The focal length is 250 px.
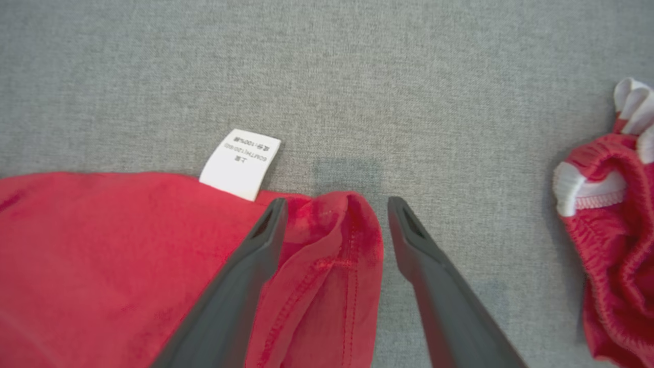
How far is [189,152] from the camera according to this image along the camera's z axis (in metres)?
0.124

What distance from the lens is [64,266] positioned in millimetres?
114

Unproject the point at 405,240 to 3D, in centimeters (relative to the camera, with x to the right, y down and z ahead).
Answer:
(2.7, 1.9, 8.4)

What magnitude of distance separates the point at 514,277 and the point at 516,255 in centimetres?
1.2

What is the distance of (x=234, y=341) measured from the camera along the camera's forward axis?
0.060 meters

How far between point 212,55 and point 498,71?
15.2cm

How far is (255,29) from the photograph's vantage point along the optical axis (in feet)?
0.424

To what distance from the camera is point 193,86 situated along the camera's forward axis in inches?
4.95

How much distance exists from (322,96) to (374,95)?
2.7cm

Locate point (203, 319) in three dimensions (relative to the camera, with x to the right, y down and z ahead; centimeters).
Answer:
(-2.8, 3.1, 5.7)

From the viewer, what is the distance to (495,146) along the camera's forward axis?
0.429 feet

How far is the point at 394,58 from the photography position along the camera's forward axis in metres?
0.131

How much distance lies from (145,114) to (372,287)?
0.143 metres

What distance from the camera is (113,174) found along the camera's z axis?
0.395 ft

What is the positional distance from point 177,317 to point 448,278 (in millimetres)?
119

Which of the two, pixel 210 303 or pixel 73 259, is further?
pixel 73 259

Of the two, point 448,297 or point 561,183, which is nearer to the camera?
point 448,297

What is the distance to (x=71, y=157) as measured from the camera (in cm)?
12.2

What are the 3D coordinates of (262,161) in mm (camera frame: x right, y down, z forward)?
(-28, -10, 114)

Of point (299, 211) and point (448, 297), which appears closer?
point (448, 297)

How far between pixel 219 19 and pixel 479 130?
0.487ft
